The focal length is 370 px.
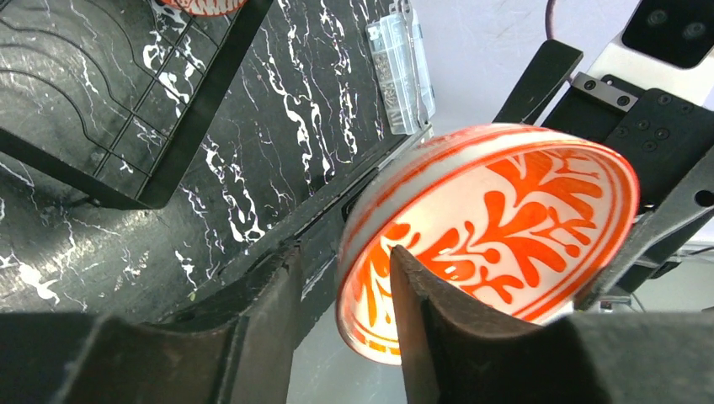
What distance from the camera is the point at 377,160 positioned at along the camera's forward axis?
64.2cm

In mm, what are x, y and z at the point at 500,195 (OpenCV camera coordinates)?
(65, -4, 156)

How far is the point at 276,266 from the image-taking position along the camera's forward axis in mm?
121

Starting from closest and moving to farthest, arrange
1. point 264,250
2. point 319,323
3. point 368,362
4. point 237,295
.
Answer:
point 237,295
point 264,250
point 319,323
point 368,362

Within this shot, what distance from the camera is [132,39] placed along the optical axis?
0.988 feet

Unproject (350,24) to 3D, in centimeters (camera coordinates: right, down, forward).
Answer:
(0.0, -28.6, 57.4)

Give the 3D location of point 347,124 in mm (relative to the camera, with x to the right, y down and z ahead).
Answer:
(-5, -126, 564)

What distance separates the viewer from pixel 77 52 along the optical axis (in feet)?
0.880

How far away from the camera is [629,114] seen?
0.650ft

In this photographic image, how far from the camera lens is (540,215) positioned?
0.509 feet

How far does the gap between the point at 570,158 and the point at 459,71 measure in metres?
0.668

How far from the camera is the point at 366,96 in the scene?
61.3cm

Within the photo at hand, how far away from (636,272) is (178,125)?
13.05 inches

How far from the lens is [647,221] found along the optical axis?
0.160 meters

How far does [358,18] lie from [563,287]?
557 mm

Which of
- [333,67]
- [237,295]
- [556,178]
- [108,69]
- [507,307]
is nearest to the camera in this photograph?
[237,295]

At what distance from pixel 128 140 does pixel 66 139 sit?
4.4 cm

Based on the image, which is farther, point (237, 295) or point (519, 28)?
point (519, 28)

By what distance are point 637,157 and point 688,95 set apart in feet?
0.150

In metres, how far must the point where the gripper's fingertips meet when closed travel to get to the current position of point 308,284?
0.353

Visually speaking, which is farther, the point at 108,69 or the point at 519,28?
the point at 519,28

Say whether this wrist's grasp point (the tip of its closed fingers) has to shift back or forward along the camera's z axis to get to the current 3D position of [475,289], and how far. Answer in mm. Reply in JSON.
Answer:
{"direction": "forward", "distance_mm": 23}

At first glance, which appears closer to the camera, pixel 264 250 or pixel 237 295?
pixel 237 295

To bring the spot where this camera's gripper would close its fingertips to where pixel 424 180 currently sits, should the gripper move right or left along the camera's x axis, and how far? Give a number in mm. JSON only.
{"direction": "right", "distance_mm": 23}

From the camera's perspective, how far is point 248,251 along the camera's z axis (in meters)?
0.403

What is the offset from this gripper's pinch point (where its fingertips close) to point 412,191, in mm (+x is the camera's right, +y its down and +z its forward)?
(20, -22, -46)

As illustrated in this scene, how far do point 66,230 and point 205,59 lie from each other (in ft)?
0.653
